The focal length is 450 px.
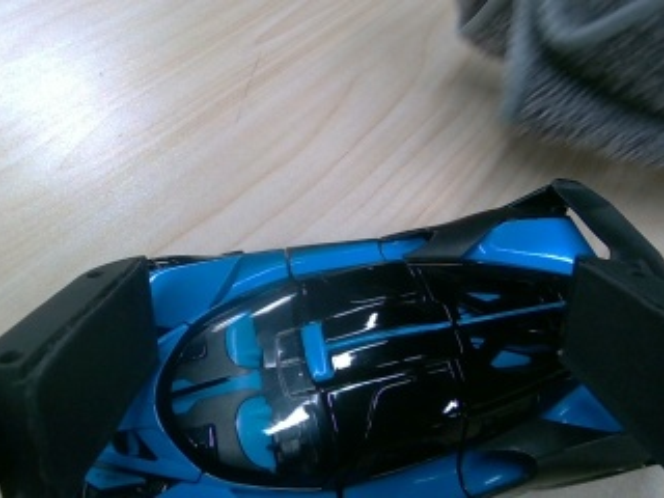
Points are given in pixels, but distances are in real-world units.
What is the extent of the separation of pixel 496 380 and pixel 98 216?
12.1 cm

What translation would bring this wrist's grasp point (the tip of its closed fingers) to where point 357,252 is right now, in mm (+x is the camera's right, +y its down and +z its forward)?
(1, -6, 0)

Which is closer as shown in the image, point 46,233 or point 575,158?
point 46,233

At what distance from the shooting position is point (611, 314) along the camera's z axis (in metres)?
0.075

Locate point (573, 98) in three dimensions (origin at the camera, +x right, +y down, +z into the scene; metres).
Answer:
(0.074, -0.046, 0.141)

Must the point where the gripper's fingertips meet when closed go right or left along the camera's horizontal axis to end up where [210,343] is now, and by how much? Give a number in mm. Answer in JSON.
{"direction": "left", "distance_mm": 32}

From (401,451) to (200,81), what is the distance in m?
0.155

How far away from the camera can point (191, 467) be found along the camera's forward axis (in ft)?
0.272

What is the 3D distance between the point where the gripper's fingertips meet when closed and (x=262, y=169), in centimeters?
6.3

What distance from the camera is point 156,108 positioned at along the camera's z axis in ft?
0.547

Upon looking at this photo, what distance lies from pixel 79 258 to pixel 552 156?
172mm

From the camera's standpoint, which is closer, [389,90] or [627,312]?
[627,312]

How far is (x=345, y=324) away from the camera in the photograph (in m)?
0.090

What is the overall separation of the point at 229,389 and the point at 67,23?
0.185m

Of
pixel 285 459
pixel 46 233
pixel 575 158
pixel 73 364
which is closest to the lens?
pixel 73 364

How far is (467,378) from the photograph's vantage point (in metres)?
0.089

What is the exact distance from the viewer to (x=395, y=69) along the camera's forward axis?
7.78 inches

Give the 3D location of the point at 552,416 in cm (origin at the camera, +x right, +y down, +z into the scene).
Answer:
(4.4, 3.4, 9.2)

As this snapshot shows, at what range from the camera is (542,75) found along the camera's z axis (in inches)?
5.48

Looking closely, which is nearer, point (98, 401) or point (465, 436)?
point (98, 401)

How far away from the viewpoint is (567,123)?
0.470 feet

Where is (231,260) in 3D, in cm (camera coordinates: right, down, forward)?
(-2.4, 0.3, 10.7)

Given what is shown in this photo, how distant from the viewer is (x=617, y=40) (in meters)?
0.128

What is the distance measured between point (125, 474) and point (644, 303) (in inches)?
3.50

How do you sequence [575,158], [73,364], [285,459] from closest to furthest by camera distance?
1. [73,364]
2. [285,459]
3. [575,158]

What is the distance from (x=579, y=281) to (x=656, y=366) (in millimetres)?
18

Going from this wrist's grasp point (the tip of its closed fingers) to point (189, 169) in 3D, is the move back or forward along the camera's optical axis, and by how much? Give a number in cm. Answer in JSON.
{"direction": "forward", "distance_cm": 3.9}
